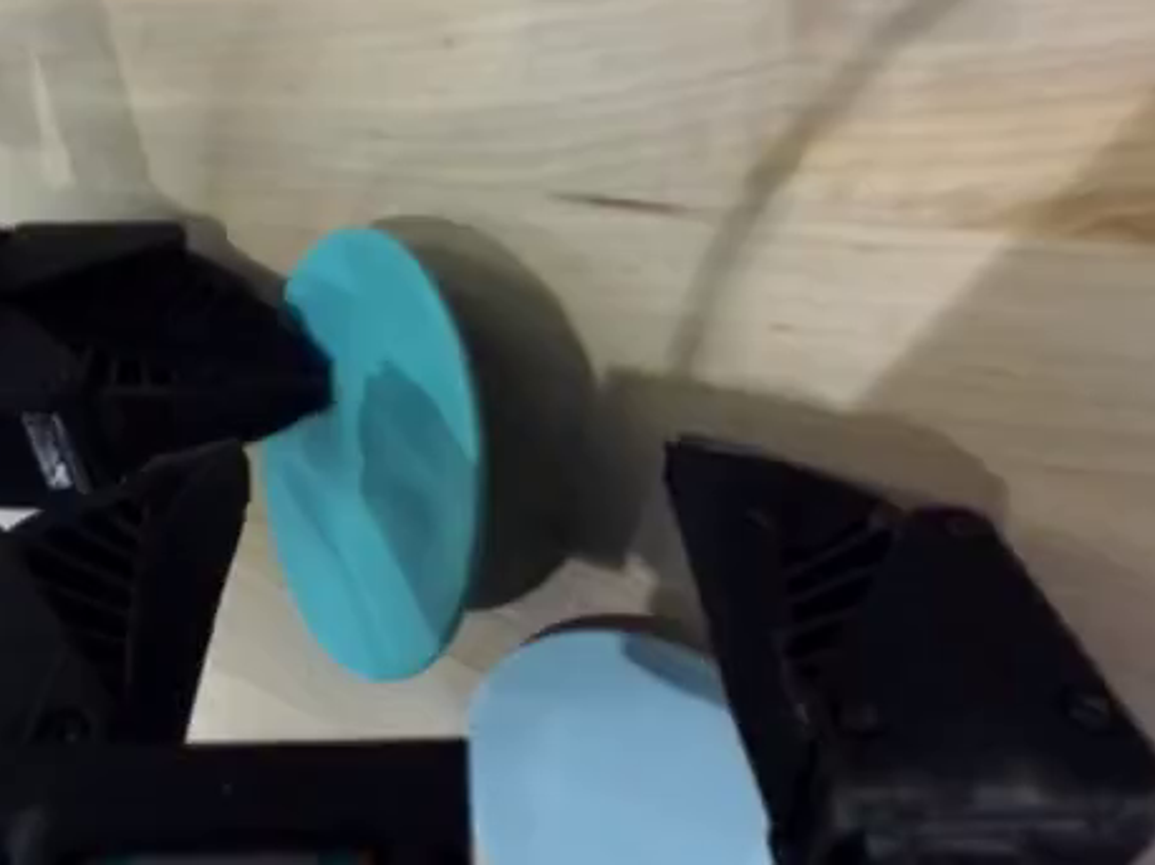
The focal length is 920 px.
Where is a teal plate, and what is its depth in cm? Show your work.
Pixel: (374, 465)
Opposite edges: (373, 230), (373, 679)
Span in the image = 679 − 230 = 449 px
Real span ≈ 11.3 cm
Depth = focal length × real span ÷ span in the image = 920 × 11.3 ÷ 449 = 23.2 cm
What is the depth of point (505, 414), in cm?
23.8
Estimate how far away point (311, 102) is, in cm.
25.0
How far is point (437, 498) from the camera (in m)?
0.21
